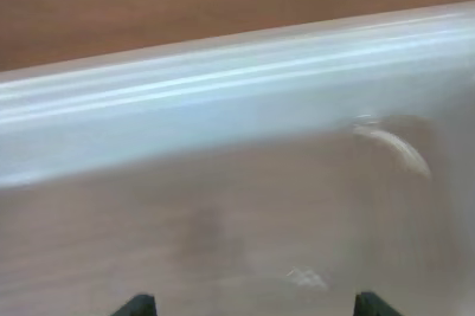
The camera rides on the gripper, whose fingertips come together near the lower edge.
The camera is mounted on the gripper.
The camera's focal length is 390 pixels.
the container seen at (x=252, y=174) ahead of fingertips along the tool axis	12.3 cm.
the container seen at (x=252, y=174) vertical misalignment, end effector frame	Down: 2.1 cm.
